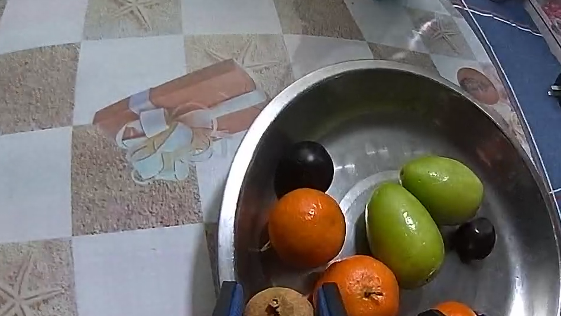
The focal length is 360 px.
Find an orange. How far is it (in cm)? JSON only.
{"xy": [306, 221], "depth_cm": 15.7}
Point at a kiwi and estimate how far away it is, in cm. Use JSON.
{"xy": [280, 315], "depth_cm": 10.5}
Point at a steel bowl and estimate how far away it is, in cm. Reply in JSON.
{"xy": [375, 114], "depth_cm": 21.7}
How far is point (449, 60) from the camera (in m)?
0.278
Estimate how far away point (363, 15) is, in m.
0.265
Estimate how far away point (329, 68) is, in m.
0.189
